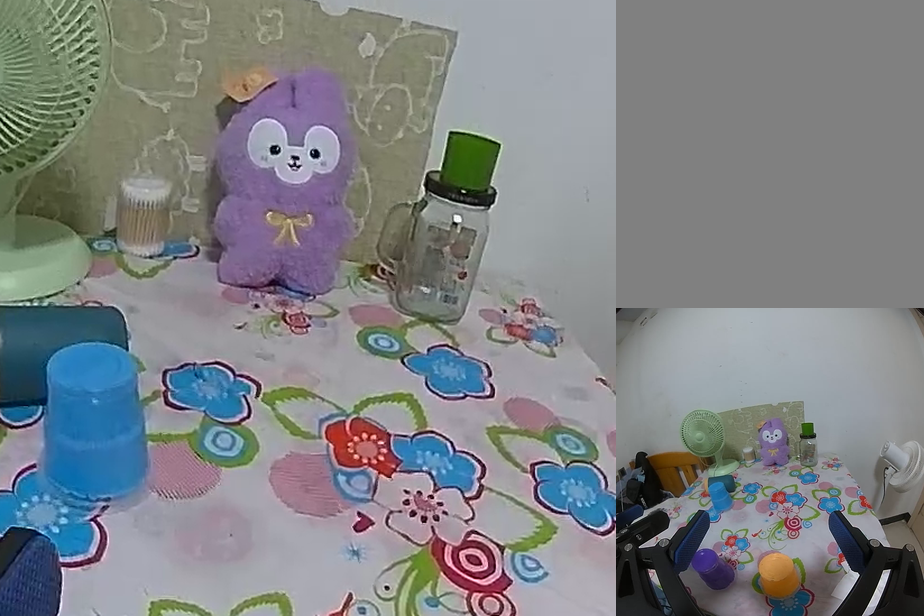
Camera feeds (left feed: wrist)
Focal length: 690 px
the purple plush toy seen at column 288, row 193 measured length (centimeters) = 22
distance the blue cup seen at column 94, row 422 to the swab jar seen at column 142, row 216 (centimeters) = 37
the purple plush toy seen at column 288, row 193 est. width (centimeters) = 13
